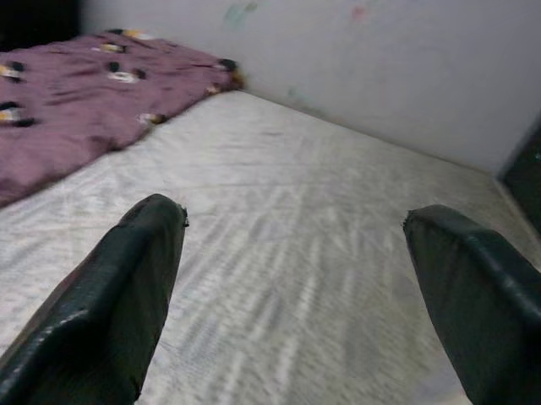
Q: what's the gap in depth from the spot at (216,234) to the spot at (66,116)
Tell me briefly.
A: Estimated 19.8 cm.
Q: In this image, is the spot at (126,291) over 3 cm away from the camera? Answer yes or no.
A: yes
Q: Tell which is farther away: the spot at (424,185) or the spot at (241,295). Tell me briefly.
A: I'd go with the spot at (424,185).
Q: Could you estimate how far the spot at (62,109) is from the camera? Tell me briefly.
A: Somewhere near 88.6 cm.
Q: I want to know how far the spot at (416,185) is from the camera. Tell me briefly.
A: Its depth is about 107.0 cm.
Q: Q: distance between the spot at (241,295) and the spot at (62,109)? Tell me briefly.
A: About 70.7 cm, straight-line.
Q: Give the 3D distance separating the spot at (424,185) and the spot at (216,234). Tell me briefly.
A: ~72.9 cm
